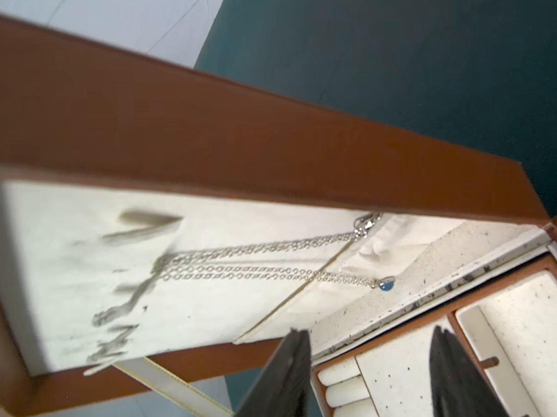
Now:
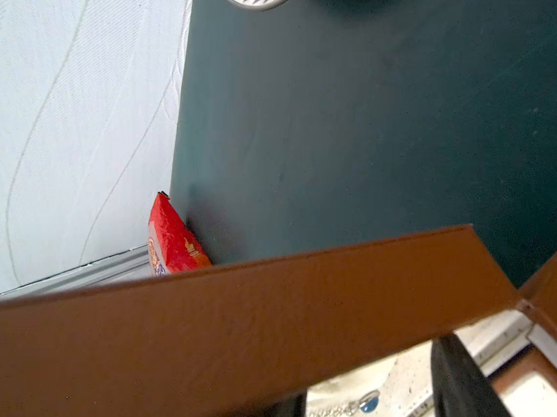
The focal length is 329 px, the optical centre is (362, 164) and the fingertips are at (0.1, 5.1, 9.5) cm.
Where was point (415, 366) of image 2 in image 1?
[434, 263]
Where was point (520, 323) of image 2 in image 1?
[540, 239]
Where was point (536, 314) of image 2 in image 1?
[555, 234]
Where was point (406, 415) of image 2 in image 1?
[412, 301]
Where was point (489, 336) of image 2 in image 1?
[511, 246]
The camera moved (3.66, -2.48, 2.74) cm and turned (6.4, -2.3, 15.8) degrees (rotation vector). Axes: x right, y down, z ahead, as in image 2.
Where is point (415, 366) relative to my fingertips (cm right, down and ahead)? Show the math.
In image 1: (434, 263)
Lens distortion: small
Corrected for the turn = (434, 263) rotated by (-6.4, 2.3, -15.8) degrees = (482, 279)
Disparity in y = 279 - 366 = -87 px
Pixels from centre = 279 - 164 = 115 px
Depth = (focal length * move down - pixels from centre * move ahead) / disparity = (329 * (-2.48) - 115 * 2.74) / (-87) = (-815.92 - 315.1) / (-87) = -1131.02 / (-87) = 13.0 cm
Right of the camera ≈ 2.1 cm
Down from the camera ≈ 7.5 cm
From the fingertips = (right, down, depth) - fingertips = (2.1, 7.5, 13.0) - (0.1, 5.1, 9.5) = (2.0, 2.4, 3.5) cm
If I closed now, would that point be between the fingertips? no
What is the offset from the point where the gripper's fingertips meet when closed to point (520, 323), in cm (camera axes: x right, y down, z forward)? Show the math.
In image 1: (540, 239)
Lens distortion: small
Corrected for the turn = (540, 239) rotated by (-6.4, 2.3, -15.8) degrees = (582, 224)
Disparity in y = 224 - 323 = -99 px
Pixels from centre = 224 - 164 = 60 px
Depth = (focal length * move down - pixels from centre * move ahead) / disparity = (329 * (-2.48) - 60 * 2.74) / (-99) = (-815.92 - 164.4) / (-99) = -980.32 / (-99) = 9.9 cm
Right of the camera ≈ 4.7 cm
Down from the camera ≈ 4.5 cm
From the fingertips = (right, down, depth) - fingertips = (4.7, 4.5, 9.9) - (0.1, 5.1, 9.5) = (4.6, -0.6, 0.4) cm
If I closed now, would that point be between the fingertips? maybe
